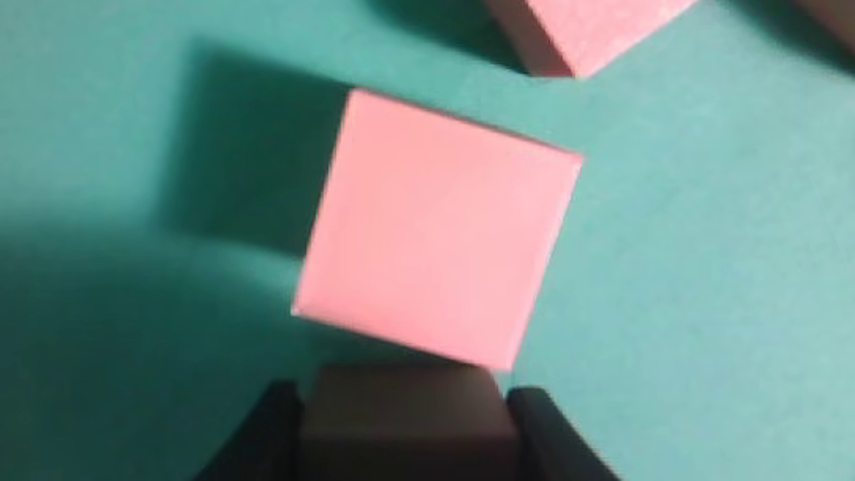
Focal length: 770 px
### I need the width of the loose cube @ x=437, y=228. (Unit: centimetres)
approx. 3.0 centimeters

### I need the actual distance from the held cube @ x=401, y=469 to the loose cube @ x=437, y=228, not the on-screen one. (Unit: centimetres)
approx. 3.0 centimeters

